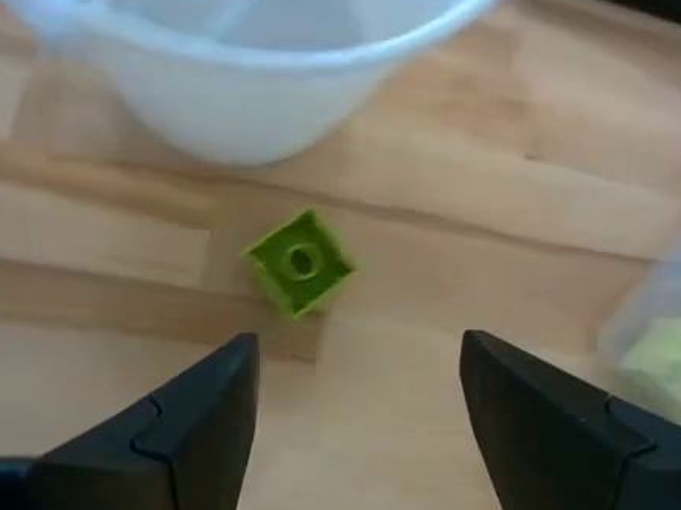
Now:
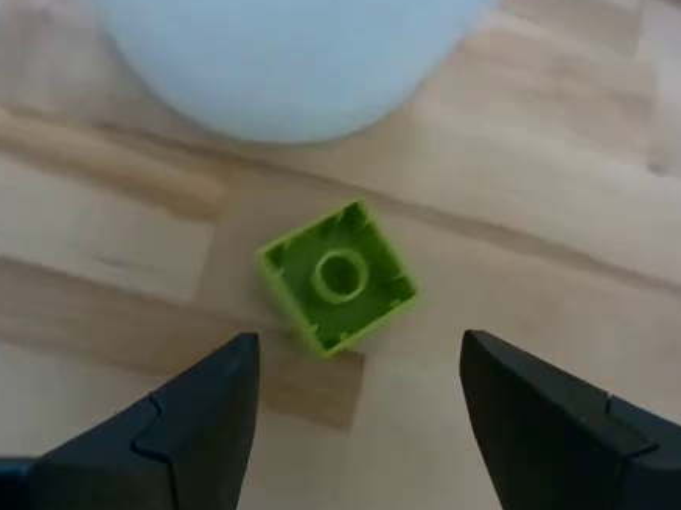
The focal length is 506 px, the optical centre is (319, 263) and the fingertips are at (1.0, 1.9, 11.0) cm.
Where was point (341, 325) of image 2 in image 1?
[305, 295]
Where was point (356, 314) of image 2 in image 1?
[315, 286]
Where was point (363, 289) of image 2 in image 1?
[319, 269]
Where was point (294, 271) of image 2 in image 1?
[270, 261]
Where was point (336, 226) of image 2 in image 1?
[296, 227]
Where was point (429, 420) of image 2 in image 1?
[372, 352]
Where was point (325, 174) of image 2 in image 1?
[284, 184]
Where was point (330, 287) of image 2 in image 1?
[297, 269]
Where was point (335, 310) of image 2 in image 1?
[300, 284]
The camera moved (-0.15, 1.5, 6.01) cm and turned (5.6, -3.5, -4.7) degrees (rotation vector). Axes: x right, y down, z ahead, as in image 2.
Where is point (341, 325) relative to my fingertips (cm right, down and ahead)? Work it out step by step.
Match in image 1: (305, 295)
Lens distortion: small
Without the rotation = (305, 295) rotated by (-5.6, 3.5, 4.7) degrees = (331, 345)
Disparity in y = 345 - 325 = 20 px
Pixels from centre = 345 - 263 = 82 px
Depth = (focal length * move down - pixels from centre * move ahead) / disparity = (506 * 1.5 - 82 * 6.01) / 20 = (759 - 492.82) / 20 = 266.18 / 20 = 13.3 cm
Right of the camera = (x - centre x) * depth / focal length = (341 - 319) * 13.3 / 506 = 0.6 cm
Down from the camera = (y - centre y) * depth / focal length = (325 - 263) * 13.3 / 506 = 1.6 cm
From the fingertips = (right, down, depth) - fingertips = (0.6, 1.6, 13.3) - (1.0, 1.9, 11.0) = (-0.4, -0.3, 2.3) cm
Would closing now pinch that exact spot? no
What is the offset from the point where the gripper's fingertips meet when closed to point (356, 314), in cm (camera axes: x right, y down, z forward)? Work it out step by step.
Match in image 1: (315, 286)
Lens distortion: small
Without the rotation = (315, 286) rotated by (-5.6, 3.5, 4.7) degrees = (342, 337)
Disparity in y = 337 - 314 = 23 px
Pixels from centre = 337 - 263 = 74 px
Depth = (focal length * move down - pixels from centre * move ahead) / disparity = (506 * 1.5 - 74 * 6.01) / 23 = (759 - 444.74) / 23 = 314.26 / 23 = 13.7 cm
Right of the camera = (x - centre x) * depth / focal length = (356 - 319) * 13.7 / 506 = 1.0 cm
Down from the camera = (y - centre y) * depth / focal length = (314 - 263) * 13.7 / 506 = 1.4 cm
From the fingertips = (right, down, depth) - fingertips = (1.0, 1.4, 13.7) - (1.0, 1.9, 11.0) = (0.0, -0.5, 2.7) cm
Would closing now pinch that exact spot? no
